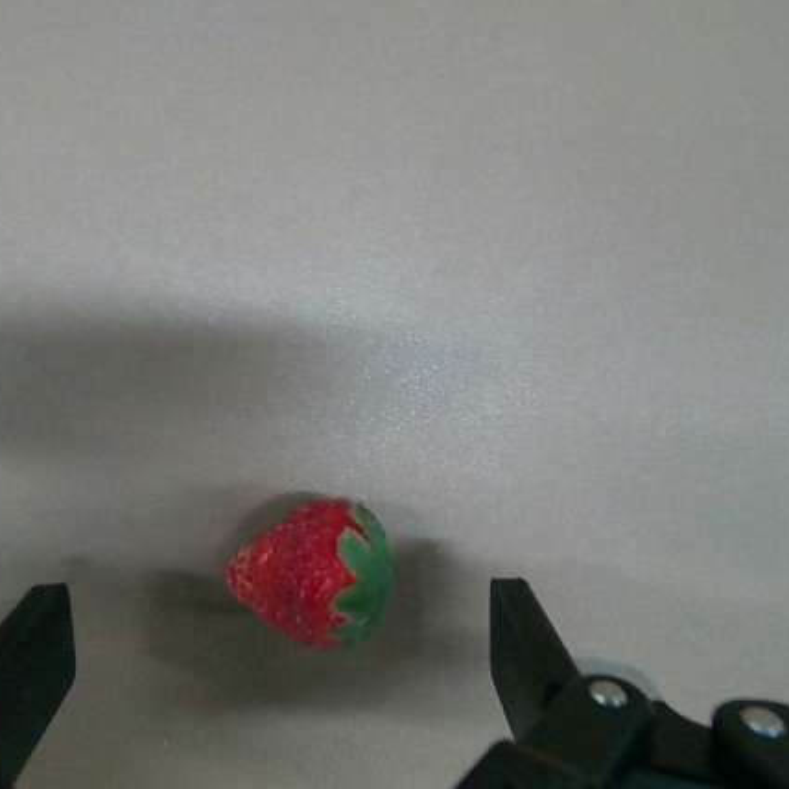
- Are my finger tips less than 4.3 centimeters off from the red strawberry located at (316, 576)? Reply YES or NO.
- YES
